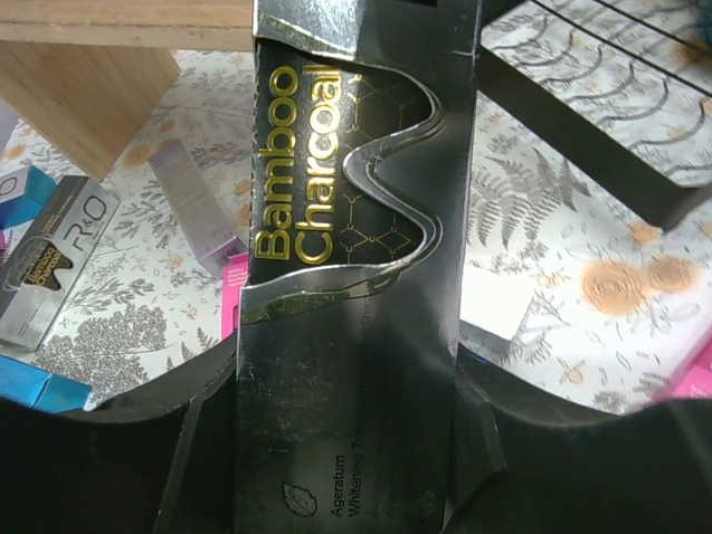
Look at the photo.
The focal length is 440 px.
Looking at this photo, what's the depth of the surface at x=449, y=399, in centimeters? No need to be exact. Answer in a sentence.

Along the camera's viewing axis, the surface at x=449, y=399 is 9 cm out.

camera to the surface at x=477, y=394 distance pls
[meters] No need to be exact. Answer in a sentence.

The camera is separated from the surface at x=477, y=394 by 0.08 m.

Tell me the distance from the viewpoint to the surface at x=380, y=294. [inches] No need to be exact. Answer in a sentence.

The surface at x=380, y=294 lies at roughly 3 in from the camera.

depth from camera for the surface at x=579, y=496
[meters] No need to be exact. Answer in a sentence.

The surface at x=579, y=496 has a depth from the camera of 0.05 m.

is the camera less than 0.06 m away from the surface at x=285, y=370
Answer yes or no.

no

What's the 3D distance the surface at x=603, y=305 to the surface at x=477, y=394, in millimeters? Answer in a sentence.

The real-world distance between the surface at x=603, y=305 and the surface at x=477, y=394 is approximately 298 mm.

